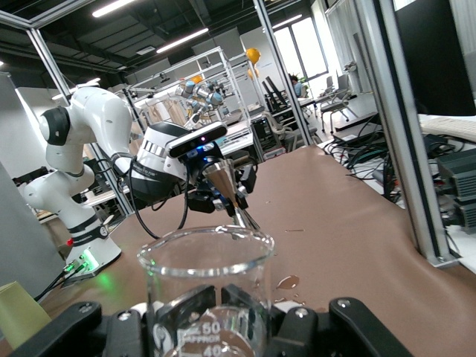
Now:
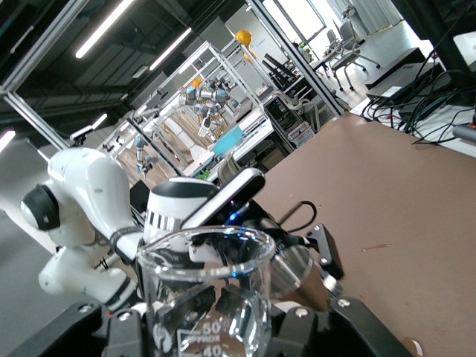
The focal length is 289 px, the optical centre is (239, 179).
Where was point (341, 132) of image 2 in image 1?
[305, 156]
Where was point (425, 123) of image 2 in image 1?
[361, 165]
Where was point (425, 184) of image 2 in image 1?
[342, 200]
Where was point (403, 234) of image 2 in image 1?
[315, 226]
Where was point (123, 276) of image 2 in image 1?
[92, 212]
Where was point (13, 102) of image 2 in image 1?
[34, 38]
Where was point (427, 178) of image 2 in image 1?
[345, 197]
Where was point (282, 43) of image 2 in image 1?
[282, 73]
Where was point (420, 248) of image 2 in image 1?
[322, 234]
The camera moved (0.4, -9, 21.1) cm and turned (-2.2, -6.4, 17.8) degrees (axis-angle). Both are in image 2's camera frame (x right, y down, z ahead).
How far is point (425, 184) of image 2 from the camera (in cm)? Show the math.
In image 1: (342, 200)
Lens distortion: small
Without the rotation = (342, 200) rotated by (2.2, 6.4, -17.8) degrees = (379, 151)
Shift in x = 379 - 425 = -46 px
Pixels from centre = 379 - 239 = 140 px
Depth = (focal length * move right - pixels from centre * move ahead) / shift = (289 * 0.4 - 140 * 21.1) / (-46) = (115.6 - 2954) / (-46) = -2838.4 / (-46) = 61.7 cm
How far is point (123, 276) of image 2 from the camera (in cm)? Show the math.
In image 1: (92, 212)
Lens distortion: small
Without the rotation = (92, 212) rotated by (2.2, 6.4, -17.8) degrees = (145, 236)
Shift in y = 236 - 276 = -40 px
Pixels from centre = 236 - 179 = 57 px
Depth = (focal length * move down - pixels from centre * move ahead) / shift = (289 * (-9) - 57 * 21.1) / (-40) = (-2601 - 1202.7) / (-40) = -3803.7 / (-40) = 95.1 cm
